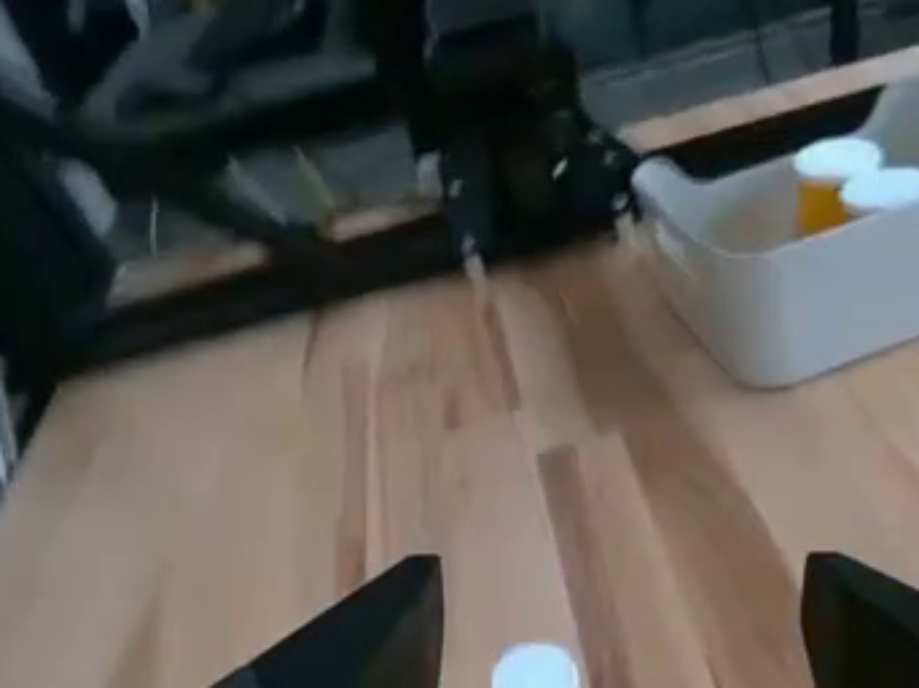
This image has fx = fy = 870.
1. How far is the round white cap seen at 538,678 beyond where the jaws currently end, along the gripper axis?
Approximately 121 mm.
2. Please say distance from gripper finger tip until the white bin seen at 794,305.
Approximately 314 mm.
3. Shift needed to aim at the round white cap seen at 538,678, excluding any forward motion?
Left: 15 mm, then down: 101 mm.
